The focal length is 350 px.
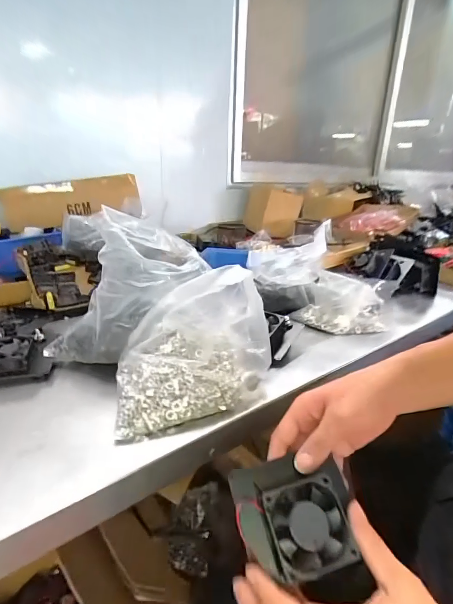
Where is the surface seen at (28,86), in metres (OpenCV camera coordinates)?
(-0.523, -0.568, 0.922)

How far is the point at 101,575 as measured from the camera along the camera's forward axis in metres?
0.562

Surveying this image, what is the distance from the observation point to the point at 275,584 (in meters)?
0.241

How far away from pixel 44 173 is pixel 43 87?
0.490m

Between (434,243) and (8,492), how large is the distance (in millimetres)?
1358

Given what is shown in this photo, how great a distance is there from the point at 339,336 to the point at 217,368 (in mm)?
250

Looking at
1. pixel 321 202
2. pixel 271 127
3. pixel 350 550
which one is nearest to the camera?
pixel 350 550

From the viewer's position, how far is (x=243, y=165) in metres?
1.306

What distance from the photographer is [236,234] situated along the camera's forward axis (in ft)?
3.761

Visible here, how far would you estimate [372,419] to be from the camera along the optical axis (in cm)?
32.7

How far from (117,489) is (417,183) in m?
2.122

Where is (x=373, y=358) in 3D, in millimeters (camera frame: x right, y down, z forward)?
(216, 84, 514)

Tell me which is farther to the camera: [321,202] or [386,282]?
[321,202]

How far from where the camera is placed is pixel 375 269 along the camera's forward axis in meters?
0.783

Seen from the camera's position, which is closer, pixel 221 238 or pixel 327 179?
pixel 221 238

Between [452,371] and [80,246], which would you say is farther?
[80,246]

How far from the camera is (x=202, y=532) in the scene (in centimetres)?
82.3

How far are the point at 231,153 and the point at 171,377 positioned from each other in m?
1.085

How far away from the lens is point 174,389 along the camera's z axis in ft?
1.202

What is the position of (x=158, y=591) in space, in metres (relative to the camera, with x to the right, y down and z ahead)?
(-0.115, 0.488, 0.588)

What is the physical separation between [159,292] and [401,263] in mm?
589

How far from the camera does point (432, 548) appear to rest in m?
0.496

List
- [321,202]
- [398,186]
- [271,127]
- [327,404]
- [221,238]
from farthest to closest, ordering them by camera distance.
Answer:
[271,127]
[398,186]
[321,202]
[221,238]
[327,404]
